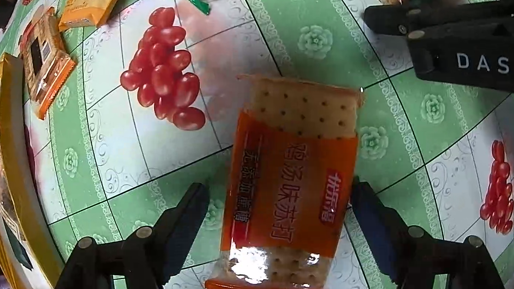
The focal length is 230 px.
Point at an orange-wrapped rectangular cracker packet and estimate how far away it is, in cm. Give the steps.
Pixel: (294, 148)
Opposite edges: (229, 180), (347, 202)
Span in pixels = √((347 - 229)² + (202 - 180)²) = 120 px
Actual span ≈ 5.5 cm
Depth = focal length × actual span / span in pixels = 230 × 5.5 / 120 = 10.5 cm
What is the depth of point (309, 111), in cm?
10.3
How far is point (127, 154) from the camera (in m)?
0.119
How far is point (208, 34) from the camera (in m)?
0.129
